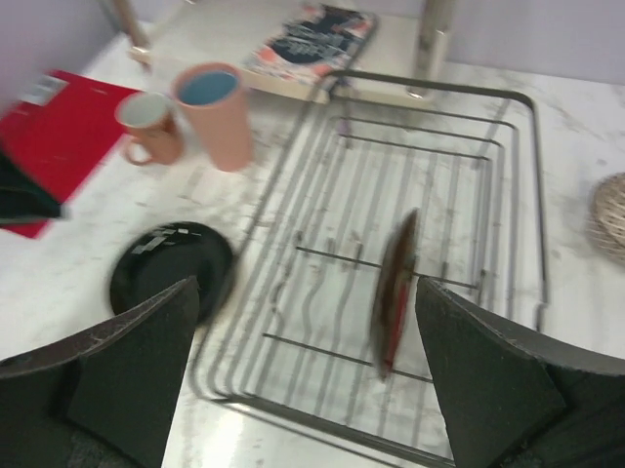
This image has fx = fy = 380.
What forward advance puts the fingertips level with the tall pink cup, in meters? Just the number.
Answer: 0.374
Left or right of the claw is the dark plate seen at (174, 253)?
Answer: left
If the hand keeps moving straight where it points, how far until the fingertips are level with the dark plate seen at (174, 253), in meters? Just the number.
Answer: 0.210
